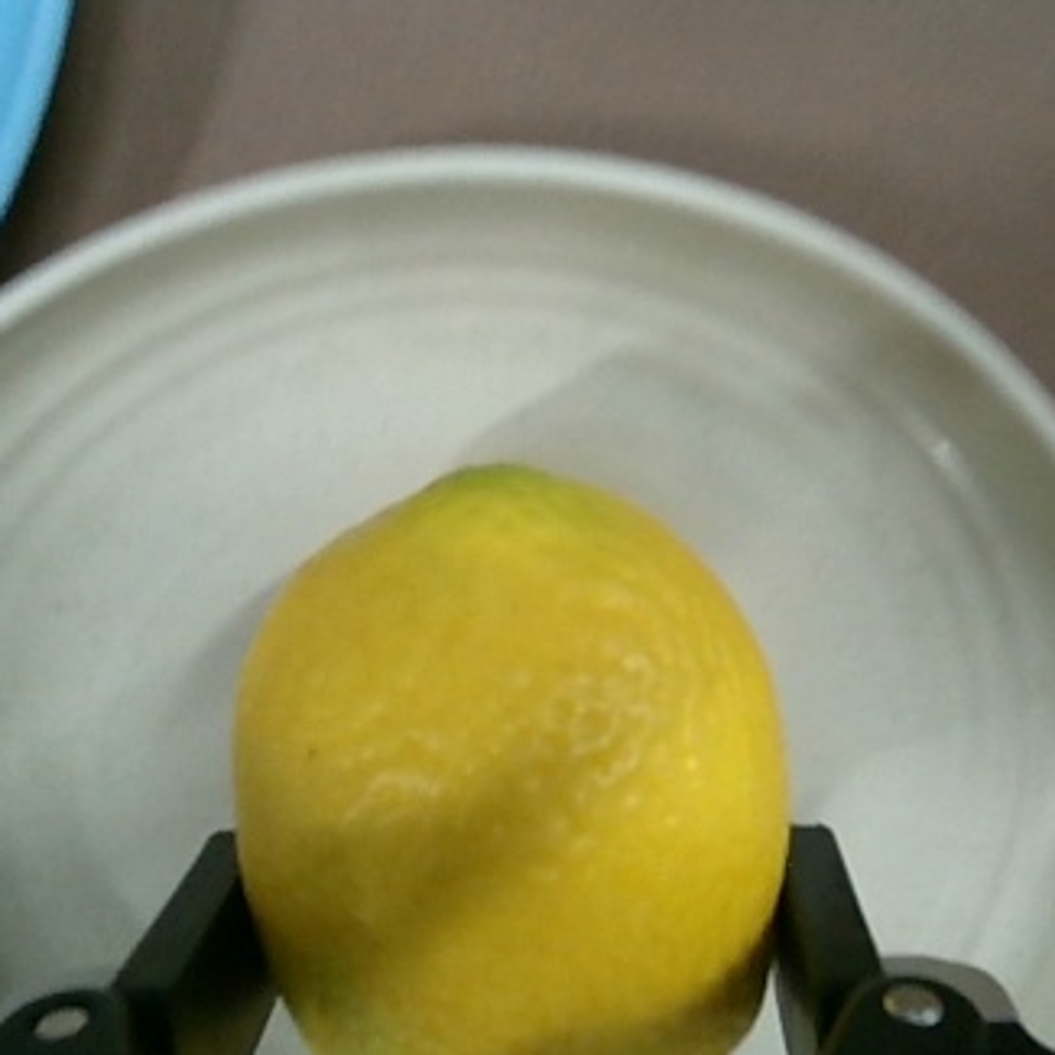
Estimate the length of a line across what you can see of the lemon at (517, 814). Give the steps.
Physical size ≈ 5.8 cm
Endpoints: (237, 829), (785, 800)
Size in the image = √((785 − 237)² + (829 − 800)²) = 549 px
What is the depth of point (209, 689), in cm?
16.2
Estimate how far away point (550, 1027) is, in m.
0.122
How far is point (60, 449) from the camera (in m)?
0.145
